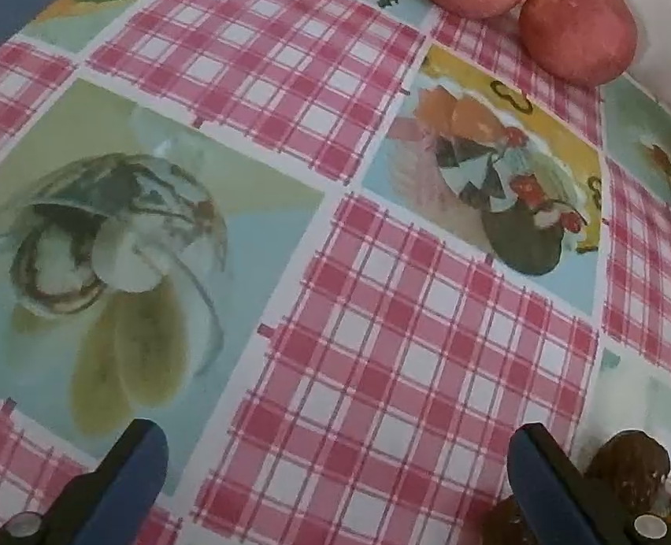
From where this photo was taken, how far away is the spot at pixel x=242, y=363? Report lengths in centimetres. Reply in plain English.
Answer: From the viewpoint of this photo, the spot at pixel x=242, y=363 is 14.0 cm away.
What's the depth to the spot at pixel x=235, y=255? Report lengths in centimetres. Reply in plain English.
Answer: Seen from the camera, the spot at pixel x=235, y=255 lies at a depth of 15.3 cm.
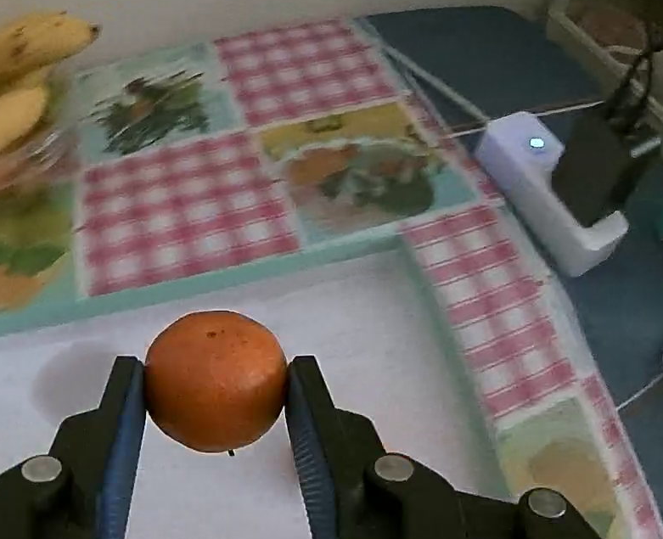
From where this photo was taken, how far away is the spot at pixel x=143, y=226? Report lengths in centimetres. Reply in plain English.
Answer: From the viewpoint of this photo, the spot at pixel x=143, y=226 is 29.3 cm away.
What's the depth to the spot at pixel x=29, y=112? Report lengths in centimetres. Reply in plain English.
Answer: Seen from the camera, the spot at pixel x=29, y=112 lies at a depth of 27.5 cm.
